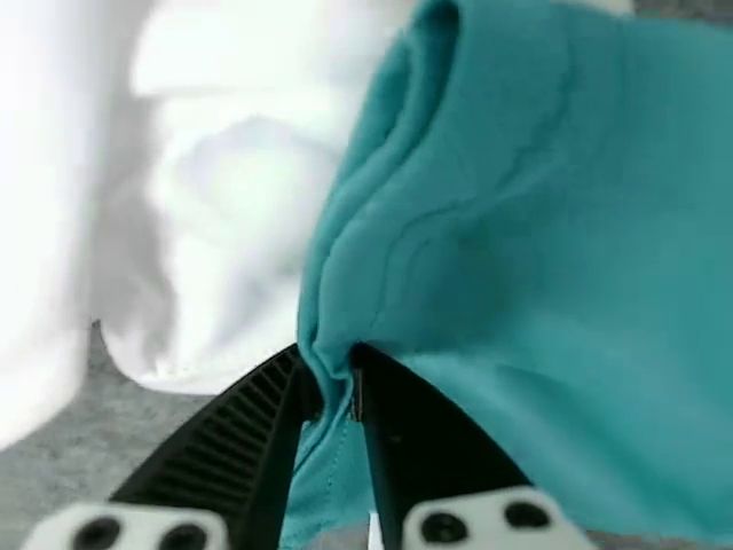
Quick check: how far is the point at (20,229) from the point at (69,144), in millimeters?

24

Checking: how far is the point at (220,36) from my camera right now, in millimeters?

88

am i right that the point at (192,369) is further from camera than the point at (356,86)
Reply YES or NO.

YES

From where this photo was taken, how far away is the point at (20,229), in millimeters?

108

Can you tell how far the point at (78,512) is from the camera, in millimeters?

74

